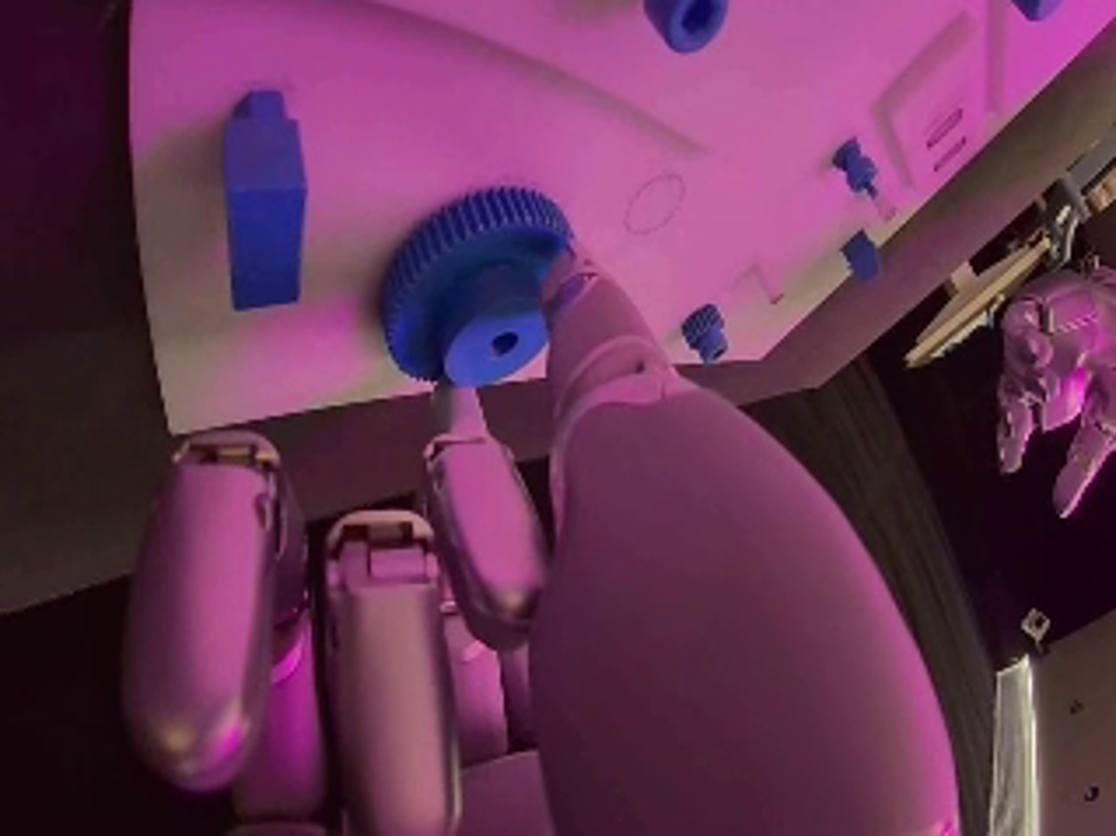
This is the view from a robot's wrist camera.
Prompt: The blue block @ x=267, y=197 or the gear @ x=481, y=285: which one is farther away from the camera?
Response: The gear.

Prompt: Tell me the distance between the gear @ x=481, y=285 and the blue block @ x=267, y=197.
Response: 6.4 centimetres.

